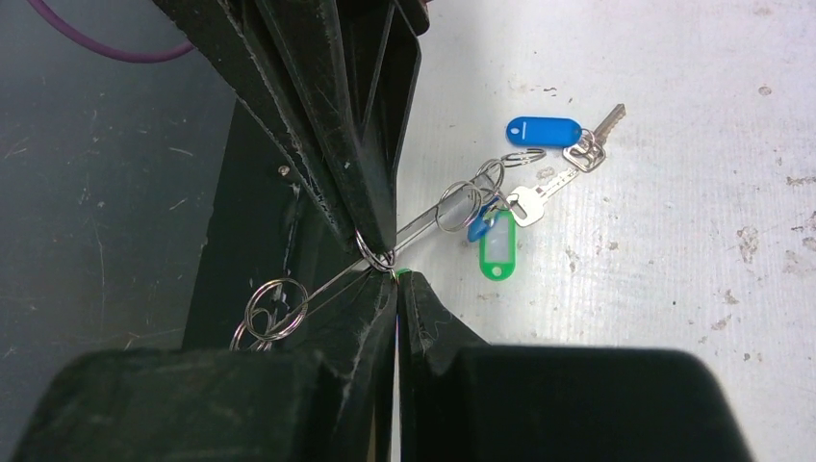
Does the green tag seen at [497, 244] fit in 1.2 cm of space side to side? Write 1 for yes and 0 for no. 0
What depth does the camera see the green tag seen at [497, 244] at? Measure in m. Around 0.274 m.
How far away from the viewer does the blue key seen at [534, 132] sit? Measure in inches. Estimated at 11.1 in.
